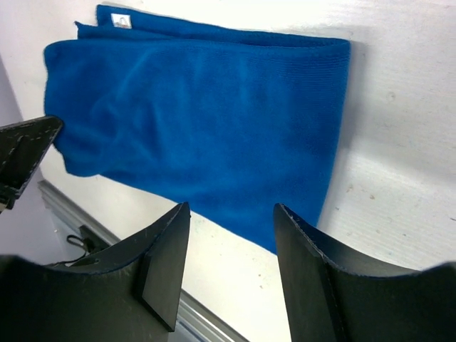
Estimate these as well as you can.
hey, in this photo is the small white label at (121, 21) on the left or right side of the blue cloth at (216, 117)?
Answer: left
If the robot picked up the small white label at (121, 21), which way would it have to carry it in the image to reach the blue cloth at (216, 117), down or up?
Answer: down
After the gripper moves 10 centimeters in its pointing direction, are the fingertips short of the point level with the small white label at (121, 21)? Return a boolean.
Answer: True
